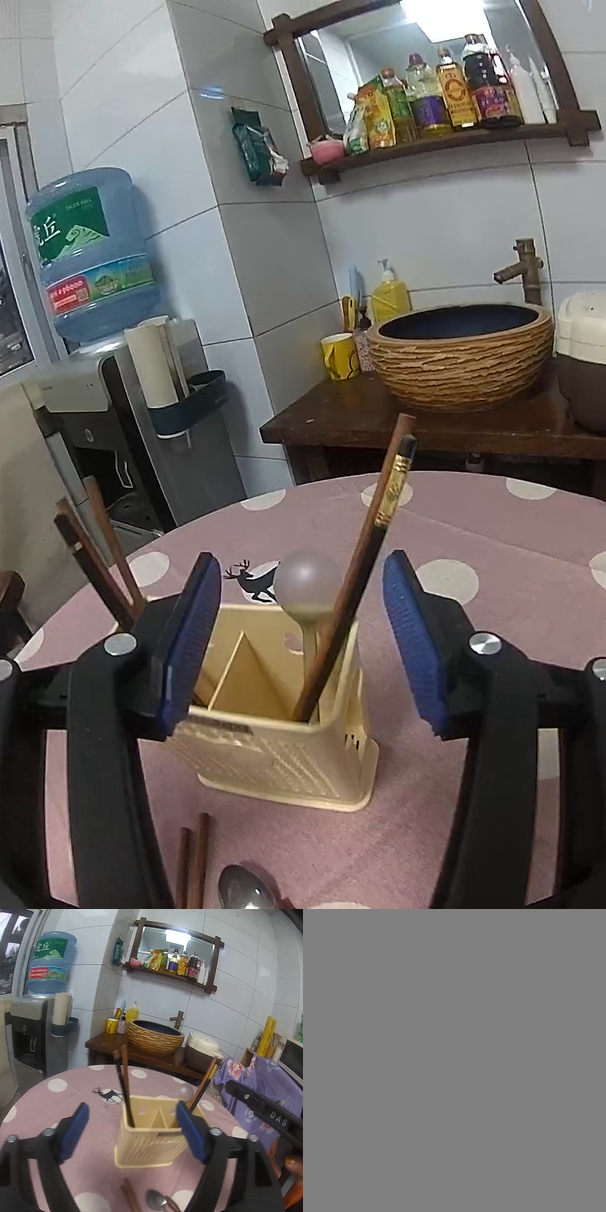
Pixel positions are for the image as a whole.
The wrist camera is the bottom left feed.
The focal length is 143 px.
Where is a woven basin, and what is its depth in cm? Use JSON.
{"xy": [155, 1037], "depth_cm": 76.8}
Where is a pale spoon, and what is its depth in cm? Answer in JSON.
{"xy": [186, 1092], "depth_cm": 24.9}
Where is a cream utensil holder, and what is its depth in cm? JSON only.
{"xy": [150, 1139], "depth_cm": 19.1}
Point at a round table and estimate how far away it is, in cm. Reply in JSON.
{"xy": [57, 1107], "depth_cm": 35.2}
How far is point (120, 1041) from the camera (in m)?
0.947
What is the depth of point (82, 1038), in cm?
90.1
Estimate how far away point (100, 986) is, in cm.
78.1
